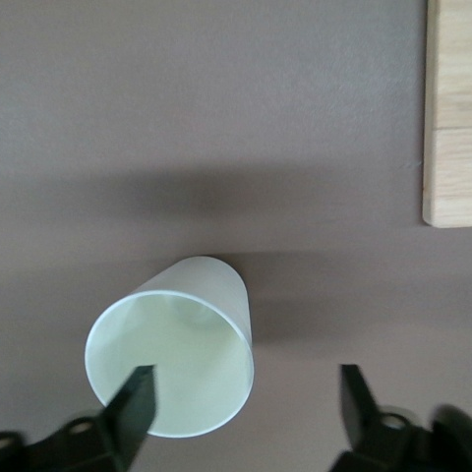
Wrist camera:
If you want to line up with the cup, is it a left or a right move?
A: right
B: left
B
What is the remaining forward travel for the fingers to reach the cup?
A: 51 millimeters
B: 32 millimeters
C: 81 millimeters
C
